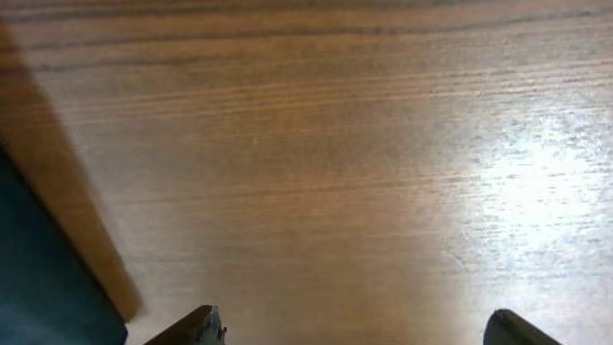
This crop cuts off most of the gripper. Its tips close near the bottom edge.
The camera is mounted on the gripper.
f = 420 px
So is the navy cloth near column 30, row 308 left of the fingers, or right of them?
left
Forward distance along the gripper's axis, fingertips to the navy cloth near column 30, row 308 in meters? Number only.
0.101
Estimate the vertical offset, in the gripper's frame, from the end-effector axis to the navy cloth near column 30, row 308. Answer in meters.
0.087 down
